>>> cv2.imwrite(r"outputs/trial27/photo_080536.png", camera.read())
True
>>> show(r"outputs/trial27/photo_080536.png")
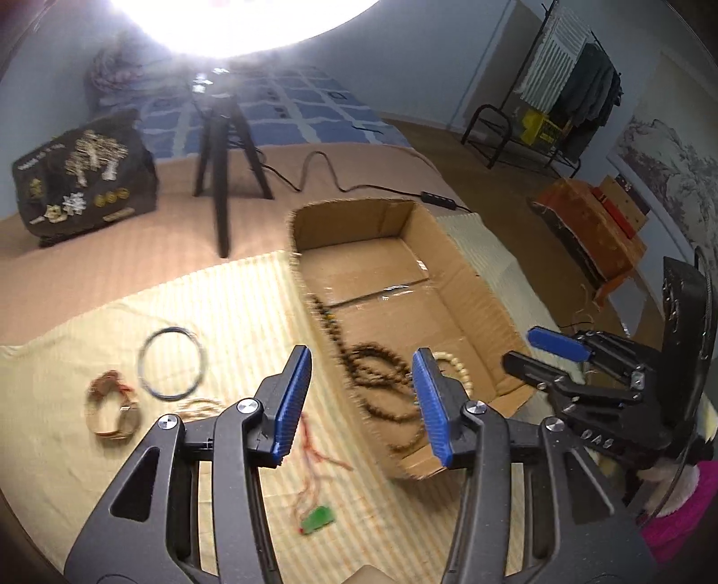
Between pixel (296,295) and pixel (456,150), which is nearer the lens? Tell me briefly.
Going with pixel (296,295).

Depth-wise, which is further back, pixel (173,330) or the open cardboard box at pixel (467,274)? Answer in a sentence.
It's the open cardboard box at pixel (467,274).

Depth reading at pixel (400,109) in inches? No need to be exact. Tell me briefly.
Estimated at 62 in.

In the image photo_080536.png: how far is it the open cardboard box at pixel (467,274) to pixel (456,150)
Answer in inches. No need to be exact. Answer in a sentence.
My estimate is 65 in.

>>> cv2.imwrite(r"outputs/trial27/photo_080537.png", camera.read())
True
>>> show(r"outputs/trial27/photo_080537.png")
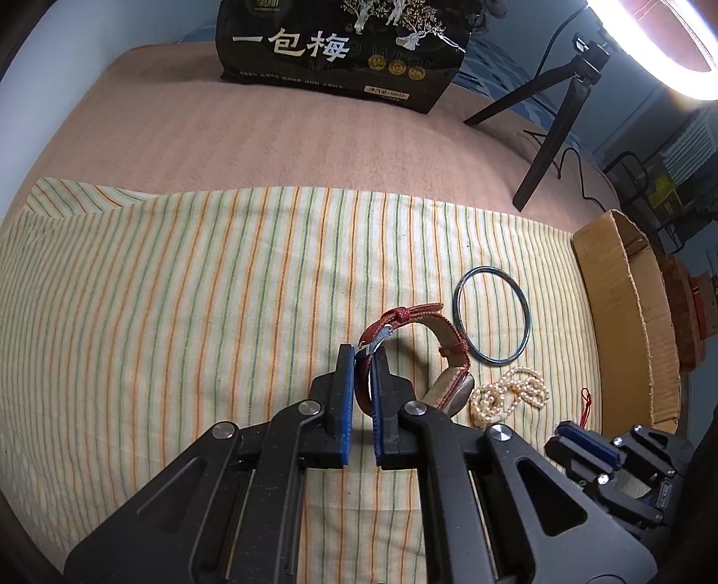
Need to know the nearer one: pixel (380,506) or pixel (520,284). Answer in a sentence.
Pretty sure it's pixel (380,506).

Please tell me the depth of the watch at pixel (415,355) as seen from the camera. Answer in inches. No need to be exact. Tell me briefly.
About 6 in.

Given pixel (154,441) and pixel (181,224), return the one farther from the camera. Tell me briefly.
Pixel (181,224).

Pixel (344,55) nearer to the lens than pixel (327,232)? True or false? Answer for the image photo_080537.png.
False

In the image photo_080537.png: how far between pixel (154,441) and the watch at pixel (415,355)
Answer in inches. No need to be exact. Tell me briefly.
Best guess: 6 in.

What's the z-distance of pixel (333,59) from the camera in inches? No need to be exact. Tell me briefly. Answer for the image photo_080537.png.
8 in.

